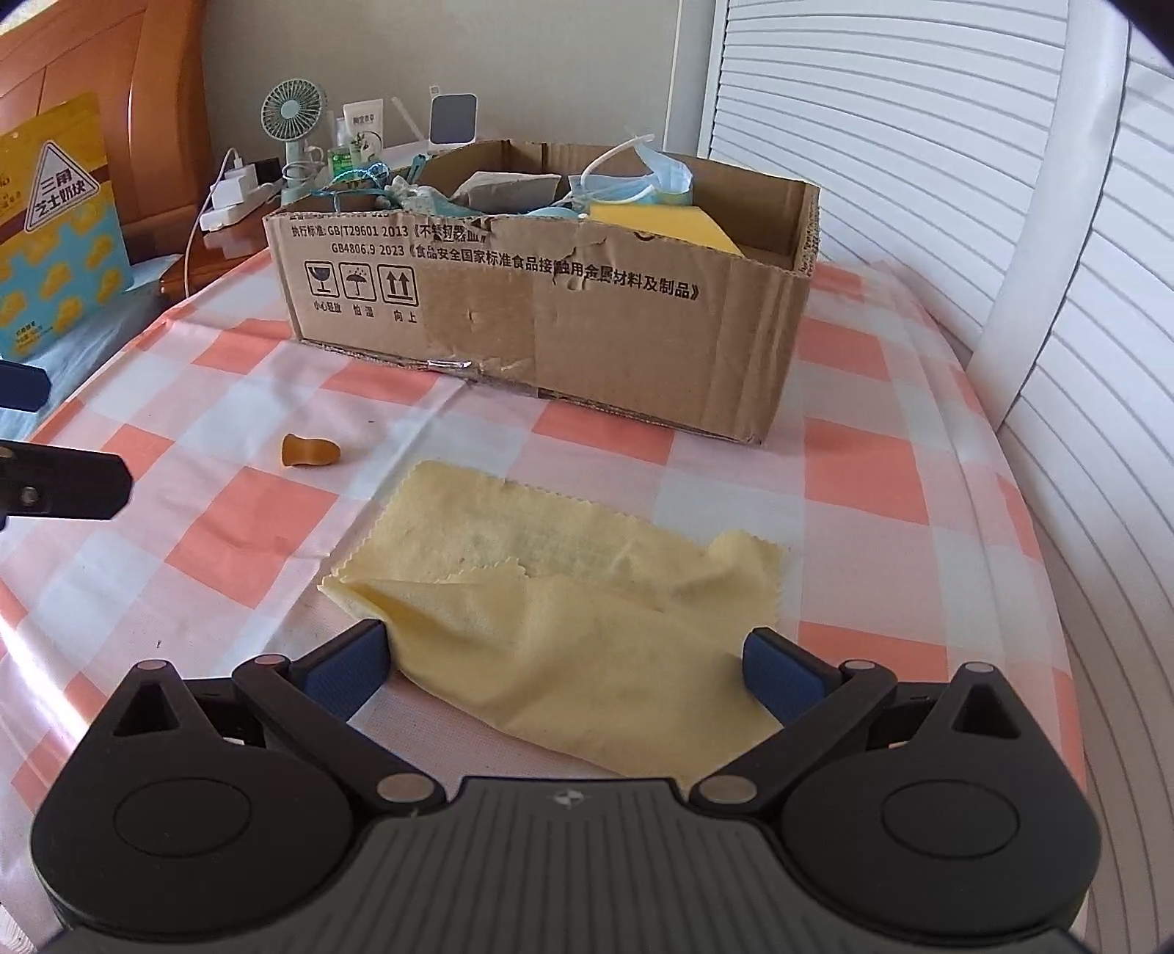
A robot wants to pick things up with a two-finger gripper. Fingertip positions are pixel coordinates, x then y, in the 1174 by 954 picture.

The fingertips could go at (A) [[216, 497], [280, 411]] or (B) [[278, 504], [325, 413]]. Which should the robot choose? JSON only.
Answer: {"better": "B", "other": "misses"}

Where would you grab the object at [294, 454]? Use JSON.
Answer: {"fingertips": [[294, 482], [324, 431]]}

